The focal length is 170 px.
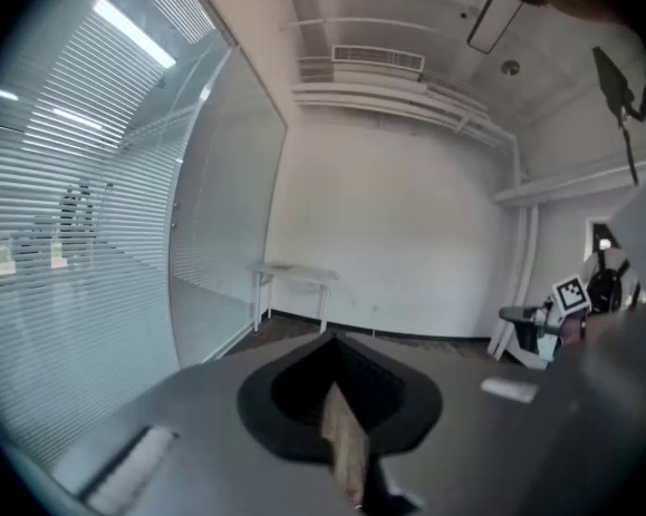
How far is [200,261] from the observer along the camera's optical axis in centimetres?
87.3

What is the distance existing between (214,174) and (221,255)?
526 millimetres

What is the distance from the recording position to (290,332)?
5.251 ft

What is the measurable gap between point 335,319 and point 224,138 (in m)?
1.84

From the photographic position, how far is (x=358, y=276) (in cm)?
169.9

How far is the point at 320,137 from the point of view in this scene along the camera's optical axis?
1662mm

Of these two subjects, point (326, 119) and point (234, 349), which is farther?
point (326, 119)

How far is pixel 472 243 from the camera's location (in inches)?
57.74

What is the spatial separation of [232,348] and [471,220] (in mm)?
2681

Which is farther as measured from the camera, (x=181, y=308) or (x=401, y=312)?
(x=401, y=312)

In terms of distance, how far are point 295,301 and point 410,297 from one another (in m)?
1.23

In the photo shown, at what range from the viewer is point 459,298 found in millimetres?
1529

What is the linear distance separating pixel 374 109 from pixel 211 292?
219.8 cm

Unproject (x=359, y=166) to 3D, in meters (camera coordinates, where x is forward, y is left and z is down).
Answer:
(1.617, -0.383, -0.966)

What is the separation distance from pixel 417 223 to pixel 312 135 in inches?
59.81

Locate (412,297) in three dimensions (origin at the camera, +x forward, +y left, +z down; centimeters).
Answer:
(161.9, -93.7, 41.4)

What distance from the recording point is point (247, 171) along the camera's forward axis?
3.659ft

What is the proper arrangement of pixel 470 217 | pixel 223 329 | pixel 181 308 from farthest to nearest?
pixel 470 217
pixel 223 329
pixel 181 308

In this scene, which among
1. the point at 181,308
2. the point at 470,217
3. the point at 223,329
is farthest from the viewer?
the point at 470,217

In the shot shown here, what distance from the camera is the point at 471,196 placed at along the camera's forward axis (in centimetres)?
143.0

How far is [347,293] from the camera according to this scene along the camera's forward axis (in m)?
1.73

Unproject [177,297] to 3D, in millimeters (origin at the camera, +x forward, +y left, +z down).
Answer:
(730, 772, 208)

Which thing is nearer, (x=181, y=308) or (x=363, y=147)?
(x=181, y=308)
